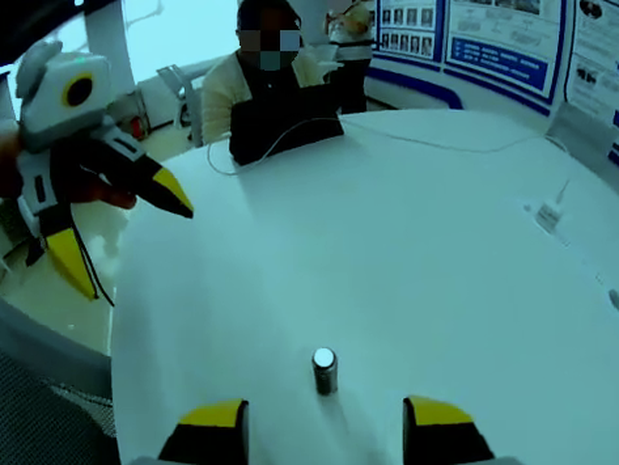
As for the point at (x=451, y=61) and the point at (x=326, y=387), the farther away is the point at (x=451, y=61).
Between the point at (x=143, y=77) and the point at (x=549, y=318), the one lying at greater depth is the point at (x=143, y=77).
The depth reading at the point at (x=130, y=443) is 5.6 inches.
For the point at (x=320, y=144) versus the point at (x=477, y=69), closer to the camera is the point at (x=320, y=144).
